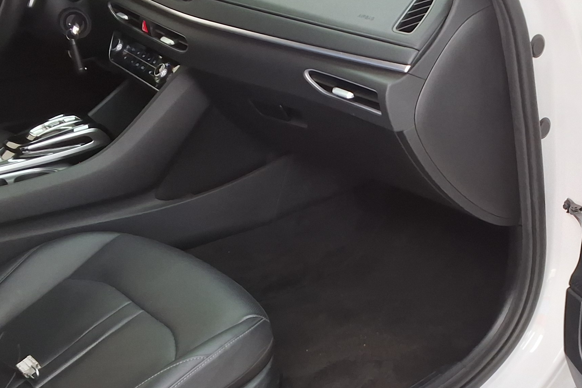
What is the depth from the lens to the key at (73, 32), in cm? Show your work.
Edges: (66, 10), (85, 73)
Actual span across the view ≈ 14.0 cm
Span in the image = √((85 − 66)² + (73 − 10)²) = 66 px
Focal length ≈ 900 px
Depth = focal length × actual span ÷ span in the image = 900 × 14.0 ÷ 66 = 190.9 cm
